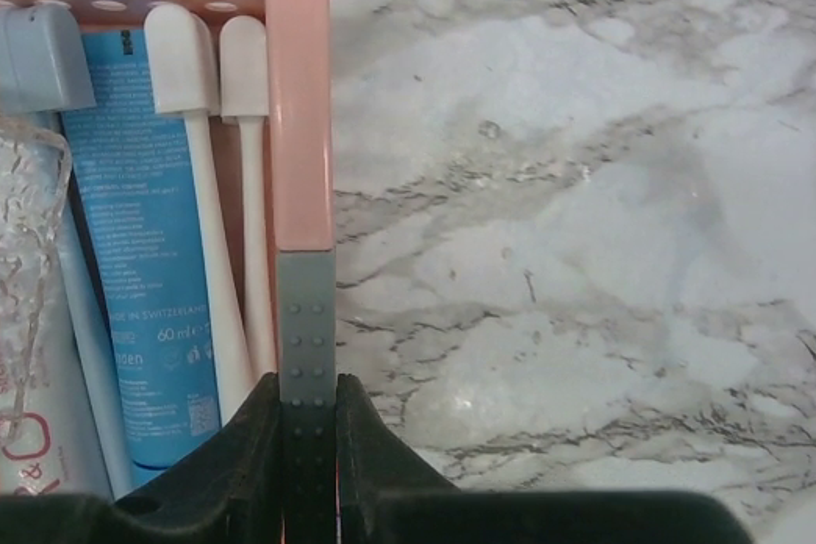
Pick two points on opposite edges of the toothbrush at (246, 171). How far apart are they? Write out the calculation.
Physical span ~ 10.1 cm
Edge pixels: (242, 16), (252, 364)
Span in pixels = sqrt((252 - 242)**2 + (364 - 16)**2) = 348 px
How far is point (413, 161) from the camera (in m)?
0.194
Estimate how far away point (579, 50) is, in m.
0.187
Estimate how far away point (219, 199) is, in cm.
18.8
